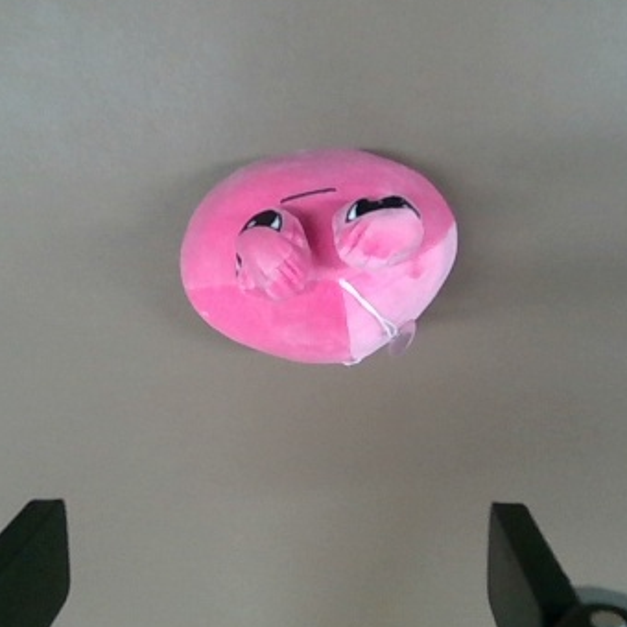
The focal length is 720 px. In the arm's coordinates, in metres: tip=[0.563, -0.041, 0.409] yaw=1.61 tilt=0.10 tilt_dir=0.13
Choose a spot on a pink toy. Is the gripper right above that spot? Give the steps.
Pink toy: at (319, 253)
Going straight down, the gripper lands at: (301, 292)
Gap right in the image: about 0.012 m
Gap up in the image: about 0.024 m
Image right, in the arm's axes = (cos(yaw), sin(yaw)) = (cos(1.61), sin(1.61)) = (-0.039, 0.999)
Image up, in the arm's axes = (-sin(yaw), cos(yaw)) = (-0.999, -0.039)
Move = gap right * image right + gap up * image up = 0.012 * (-0.039, 0.999) + 0.024 * (-0.999, -0.039) = (-0.024, 0.011) m
Target = tip + move = (0.563, -0.041) + (-0.024, 0.011) = (0.539, -0.030) m
Length of the move = sqrt((-0.024)^2 + 0.011^2) = 0.026 m
Lined up (within 0.02 m)? 0.026 >= 0.02, so no
